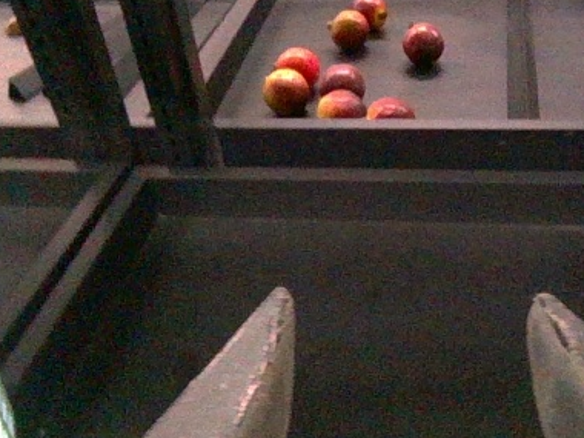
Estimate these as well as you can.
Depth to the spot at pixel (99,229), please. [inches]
31
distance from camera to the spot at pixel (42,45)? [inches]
31
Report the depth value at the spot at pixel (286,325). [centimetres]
9
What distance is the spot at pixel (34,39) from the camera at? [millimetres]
784
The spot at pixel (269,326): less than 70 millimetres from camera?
nope
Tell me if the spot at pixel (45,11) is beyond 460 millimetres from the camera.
yep
